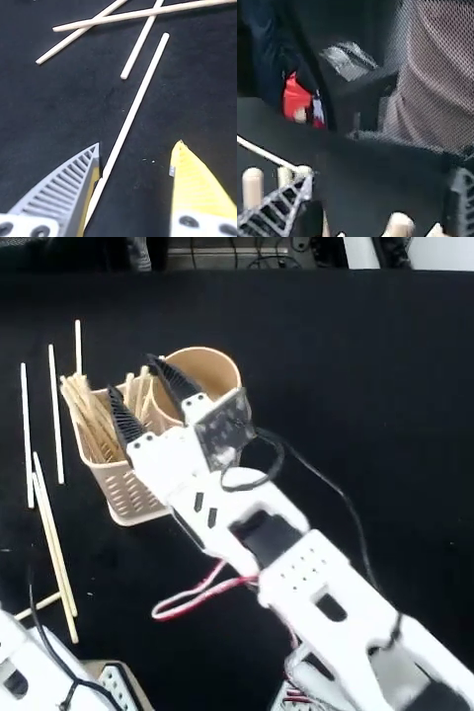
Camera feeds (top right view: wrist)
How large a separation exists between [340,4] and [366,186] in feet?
0.871

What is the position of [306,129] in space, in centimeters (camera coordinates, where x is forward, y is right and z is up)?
(59.3, -6.4, -1.4)

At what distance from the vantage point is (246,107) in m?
0.655

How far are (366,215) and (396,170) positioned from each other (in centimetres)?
8.4

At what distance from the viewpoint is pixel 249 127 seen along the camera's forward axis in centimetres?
60.2

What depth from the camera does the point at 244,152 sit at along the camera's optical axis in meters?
0.548

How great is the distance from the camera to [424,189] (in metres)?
0.476

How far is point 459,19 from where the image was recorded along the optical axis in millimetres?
514

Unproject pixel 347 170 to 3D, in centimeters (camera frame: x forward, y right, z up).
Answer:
(50.9, -0.9, -5.8)

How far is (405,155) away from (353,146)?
65mm

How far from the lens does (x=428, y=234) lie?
1.362 feet

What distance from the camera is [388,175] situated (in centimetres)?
50.0

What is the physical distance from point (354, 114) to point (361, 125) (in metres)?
0.021

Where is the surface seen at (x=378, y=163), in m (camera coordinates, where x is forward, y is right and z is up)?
(0.520, 0.026, -0.051)

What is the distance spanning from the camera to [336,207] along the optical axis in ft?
1.481

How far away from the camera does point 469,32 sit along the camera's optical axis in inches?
20.25
